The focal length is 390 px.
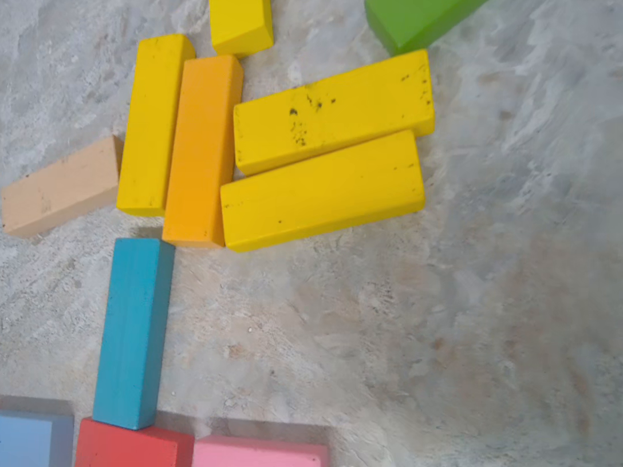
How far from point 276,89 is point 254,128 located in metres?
0.03

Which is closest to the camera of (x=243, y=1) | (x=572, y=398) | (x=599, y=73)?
(x=572, y=398)

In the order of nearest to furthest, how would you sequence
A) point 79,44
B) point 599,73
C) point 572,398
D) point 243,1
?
point 572,398, point 599,73, point 243,1, point 79,44

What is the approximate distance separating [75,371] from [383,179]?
0.20 meters

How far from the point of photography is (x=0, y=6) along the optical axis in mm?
295

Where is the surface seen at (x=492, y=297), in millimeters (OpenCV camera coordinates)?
(72, 25, 161)

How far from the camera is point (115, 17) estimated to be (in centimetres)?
25.8

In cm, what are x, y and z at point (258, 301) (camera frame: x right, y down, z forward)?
(-2.7, 3.2, 18.8)

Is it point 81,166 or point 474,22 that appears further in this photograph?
point 81,166

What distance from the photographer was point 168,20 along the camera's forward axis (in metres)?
0.24

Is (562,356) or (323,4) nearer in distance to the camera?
(562,356)

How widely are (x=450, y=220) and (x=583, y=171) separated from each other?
5.0cm

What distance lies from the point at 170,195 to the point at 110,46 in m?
0.12

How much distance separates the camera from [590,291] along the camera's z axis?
6.04 inches

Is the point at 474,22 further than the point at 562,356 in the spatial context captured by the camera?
Yes

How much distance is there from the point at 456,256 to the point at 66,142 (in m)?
0.24

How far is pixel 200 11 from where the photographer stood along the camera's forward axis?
0.24 meters

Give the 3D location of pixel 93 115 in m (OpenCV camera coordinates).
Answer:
(-0.140, -0.069, 0.246)

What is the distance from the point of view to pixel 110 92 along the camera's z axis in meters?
0.25

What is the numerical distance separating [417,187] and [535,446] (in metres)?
0.10

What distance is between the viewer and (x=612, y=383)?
14.4 cm

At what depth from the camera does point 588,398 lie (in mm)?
145

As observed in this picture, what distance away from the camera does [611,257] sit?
15.5cm
